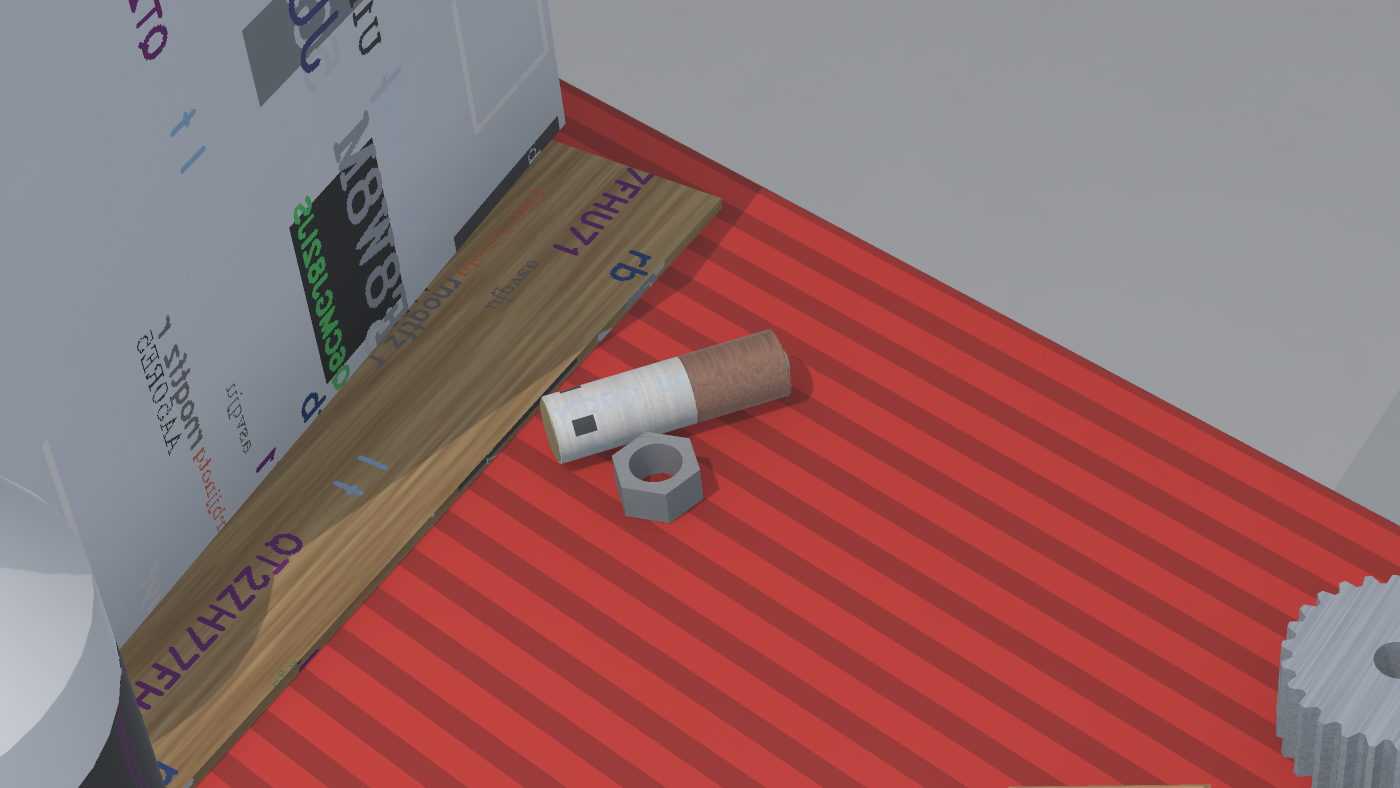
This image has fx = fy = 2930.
farther from camera: the surface at (694, 232) than the surface at (936, 171)? (Y/N)
Answer:
N
How far off is the nut at (656, 461) from whoever took this picture in mm?
Answer:
Around 591 mm.
Could you estimate how far the surface at (491, 539) is from the camera in mm?
Answer:
It's roughly 584 mm from the lens.
What's the depth to the battery at (665, 395) in mm?
Answer:
The depth is 591 mm.
Camera distance of the surface at (119, 632) in mm?
Answer:
The depth is 564 mm.
In this picture, how far from the camera is the surface at (305, 349) in mm?
Answer:
It's 597 mm away.
Is the surface at (436, 218) less than 300 mm out from the lens? (Y/N)
Answer:
N
Please tell me the depth of the surface at (97, 216) as seen from the camera. Use mm.
Answer:
Approximately 521 mm.
